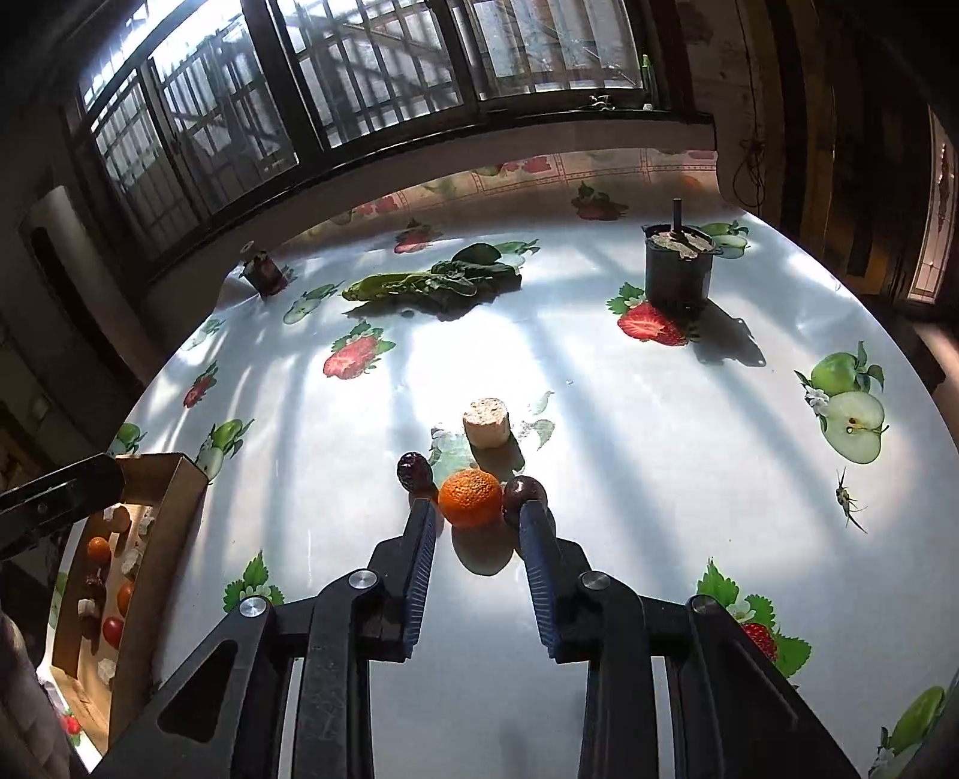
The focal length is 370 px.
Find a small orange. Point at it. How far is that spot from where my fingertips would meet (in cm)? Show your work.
Where the fingertips would meet: pixel (476, 515), depth ≈ 12.9 cm
Small orange: pixel (471, 496), depth ≈ 17.5 cm
Forward = object depth - fingertip depth = 17.5 - 12.9 = 4.6 cm
Right of the fingertips ≈ -0.2 cm
Down from the fingertips ≈ 0.3 cm
Total distance = √(forward² + right² + down²) = √(4.6² + (-0.2)² + 0.3²) = 4.6 cm
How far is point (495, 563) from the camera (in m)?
0.173
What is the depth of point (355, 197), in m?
1.037
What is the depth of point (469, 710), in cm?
12.6
